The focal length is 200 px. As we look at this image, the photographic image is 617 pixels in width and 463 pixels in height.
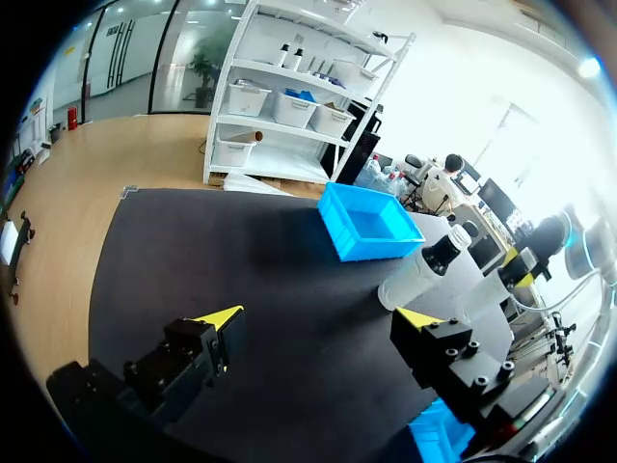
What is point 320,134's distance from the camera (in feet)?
4.55

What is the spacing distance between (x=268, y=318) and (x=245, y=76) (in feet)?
5.85

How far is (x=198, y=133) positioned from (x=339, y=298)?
253.3 cm

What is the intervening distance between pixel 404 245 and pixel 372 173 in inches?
68.16

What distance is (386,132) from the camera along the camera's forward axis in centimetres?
204.5

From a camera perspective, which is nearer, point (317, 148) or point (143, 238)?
point (143, 238)

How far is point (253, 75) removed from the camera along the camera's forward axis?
1221 mm

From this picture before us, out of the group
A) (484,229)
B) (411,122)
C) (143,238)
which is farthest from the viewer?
(411,122)

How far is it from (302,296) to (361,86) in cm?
153.9

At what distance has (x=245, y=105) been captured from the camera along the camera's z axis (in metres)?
1.11

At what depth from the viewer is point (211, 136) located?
3.838 ft

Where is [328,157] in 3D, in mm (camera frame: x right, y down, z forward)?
(110, -801, 1986)

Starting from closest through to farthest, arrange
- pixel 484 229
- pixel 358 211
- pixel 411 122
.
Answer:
pixel 358 211
pixel 484 229
pixel 411 122

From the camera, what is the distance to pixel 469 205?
1743 millimetres

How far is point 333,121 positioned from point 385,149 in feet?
3.74

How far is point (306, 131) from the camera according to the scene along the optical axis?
1336 mm

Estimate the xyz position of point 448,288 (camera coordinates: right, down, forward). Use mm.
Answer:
(385, 157, 492)

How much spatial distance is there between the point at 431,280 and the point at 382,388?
19.3cm

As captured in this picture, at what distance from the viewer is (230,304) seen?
25.5 cm

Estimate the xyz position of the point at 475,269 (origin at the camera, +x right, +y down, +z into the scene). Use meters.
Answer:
(0.688, 0.148, 0.677)

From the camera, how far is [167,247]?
0.850ft

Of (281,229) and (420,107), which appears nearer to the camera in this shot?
(281,229)

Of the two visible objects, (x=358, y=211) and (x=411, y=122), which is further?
(x=411, y=122)
